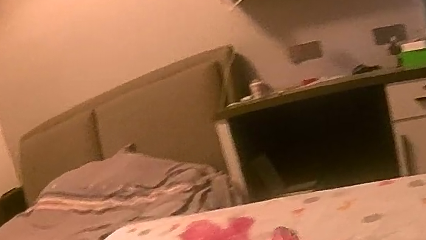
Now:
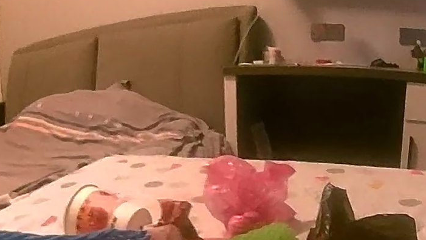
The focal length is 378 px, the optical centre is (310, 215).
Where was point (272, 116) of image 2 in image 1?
[271, 145]
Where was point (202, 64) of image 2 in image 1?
[195, 112]
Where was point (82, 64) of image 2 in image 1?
[86, 137]
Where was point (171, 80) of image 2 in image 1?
[171, 134]
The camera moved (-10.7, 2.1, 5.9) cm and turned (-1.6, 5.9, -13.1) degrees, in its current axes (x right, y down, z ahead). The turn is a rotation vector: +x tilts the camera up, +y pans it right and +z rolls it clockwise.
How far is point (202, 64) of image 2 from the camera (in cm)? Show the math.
Match in image 1: (195, 112)
Lens distortion: too large to triangulate
Estimated depth: about 168.8 cm
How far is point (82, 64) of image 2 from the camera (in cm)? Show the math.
Match in image 1: (86, 137)
Lens distortion: too large to triangulate
Estimated depth: about 179.7 cm
